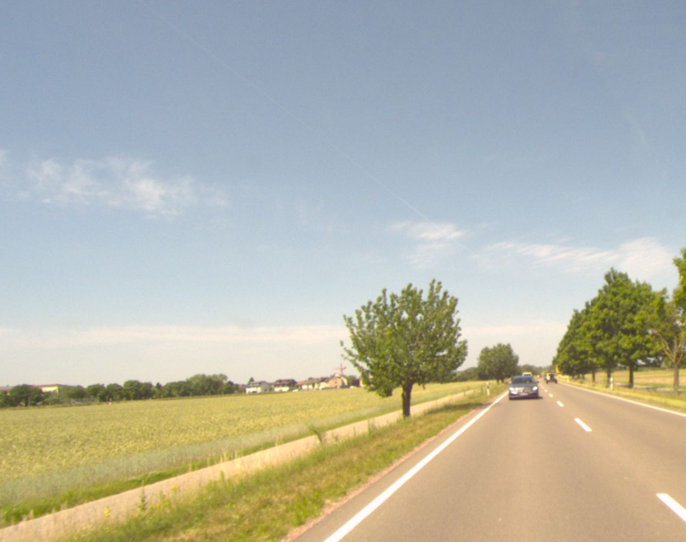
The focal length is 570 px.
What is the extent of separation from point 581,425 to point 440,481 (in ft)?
30.5

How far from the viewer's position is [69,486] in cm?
1791

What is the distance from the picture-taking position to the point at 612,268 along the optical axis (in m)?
47.5

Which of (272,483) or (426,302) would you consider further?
(426,302)

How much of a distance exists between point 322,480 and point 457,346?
1828 centimetres

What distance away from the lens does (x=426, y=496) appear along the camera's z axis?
24.7 ft

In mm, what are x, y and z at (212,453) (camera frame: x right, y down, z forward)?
(-4896, 7217, 24117)

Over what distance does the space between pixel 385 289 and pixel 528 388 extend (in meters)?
11.3

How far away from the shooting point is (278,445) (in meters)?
27.0

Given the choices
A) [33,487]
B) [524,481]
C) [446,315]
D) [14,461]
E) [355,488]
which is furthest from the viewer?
[446,315]

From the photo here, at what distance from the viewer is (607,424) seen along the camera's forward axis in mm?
15350

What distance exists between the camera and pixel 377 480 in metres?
9.20

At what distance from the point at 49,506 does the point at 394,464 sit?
31.7 ft

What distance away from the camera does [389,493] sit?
8046 millimetres

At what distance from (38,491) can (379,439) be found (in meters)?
8.60

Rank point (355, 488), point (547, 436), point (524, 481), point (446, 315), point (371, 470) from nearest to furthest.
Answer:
1. point (524, 481)
2. point (355, 488)
3. point (371, 470)
4. point (547, 436)
5. point (446, 315)

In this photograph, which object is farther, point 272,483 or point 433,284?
point 433,284

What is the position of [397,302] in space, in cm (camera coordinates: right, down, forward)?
(290, 153, 2981)

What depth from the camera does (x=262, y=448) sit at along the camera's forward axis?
84.8 ft

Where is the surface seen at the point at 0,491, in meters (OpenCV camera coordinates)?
(-7.97, 5.53, 16.41)

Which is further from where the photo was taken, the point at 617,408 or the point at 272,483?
the point at 617,408

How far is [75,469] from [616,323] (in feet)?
137

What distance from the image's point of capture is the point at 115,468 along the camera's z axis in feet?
64.8
